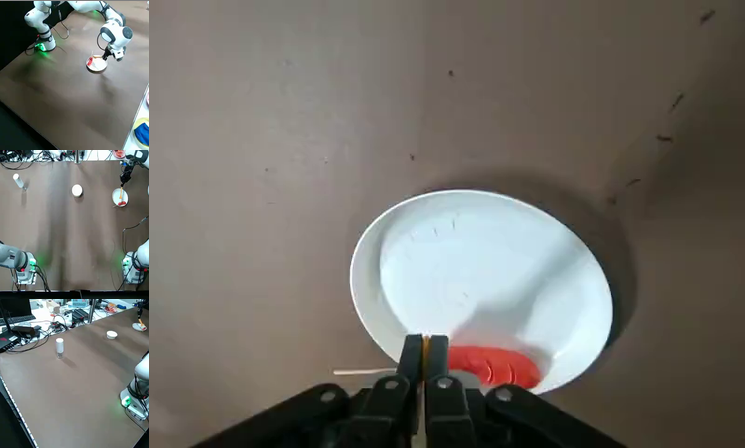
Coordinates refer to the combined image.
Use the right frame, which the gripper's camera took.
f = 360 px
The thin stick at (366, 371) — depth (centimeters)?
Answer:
That's 35.0 centimeters.
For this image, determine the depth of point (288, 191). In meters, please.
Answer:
0.268 meters or so.
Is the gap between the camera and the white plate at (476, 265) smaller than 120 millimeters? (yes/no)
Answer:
no
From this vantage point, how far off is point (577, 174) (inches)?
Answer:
It's 8.3 inches away.
